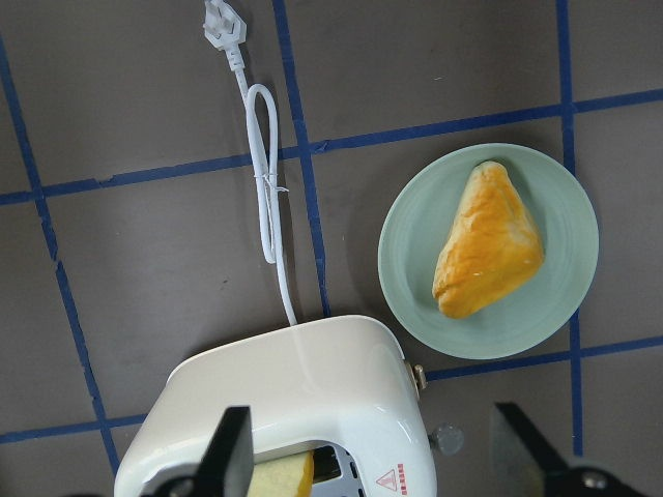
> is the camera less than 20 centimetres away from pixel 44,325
no
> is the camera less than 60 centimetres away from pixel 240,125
yes
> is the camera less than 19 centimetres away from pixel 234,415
yes
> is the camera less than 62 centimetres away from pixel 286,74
yes
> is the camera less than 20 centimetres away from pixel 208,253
no
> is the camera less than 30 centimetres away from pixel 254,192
no
